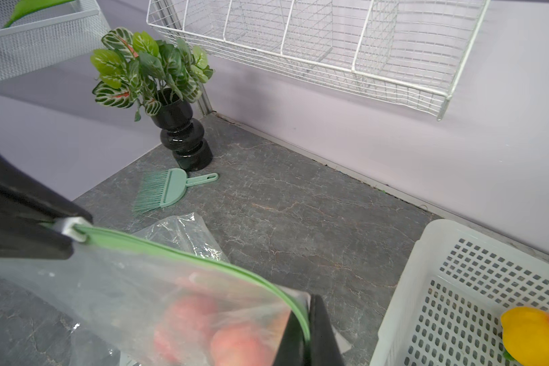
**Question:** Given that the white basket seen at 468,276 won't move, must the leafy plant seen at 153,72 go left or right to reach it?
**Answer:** right

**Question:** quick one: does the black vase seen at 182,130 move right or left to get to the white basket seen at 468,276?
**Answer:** right

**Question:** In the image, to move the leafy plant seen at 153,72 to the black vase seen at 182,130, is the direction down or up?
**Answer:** down

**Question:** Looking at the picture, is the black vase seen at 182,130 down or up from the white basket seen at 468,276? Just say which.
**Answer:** up

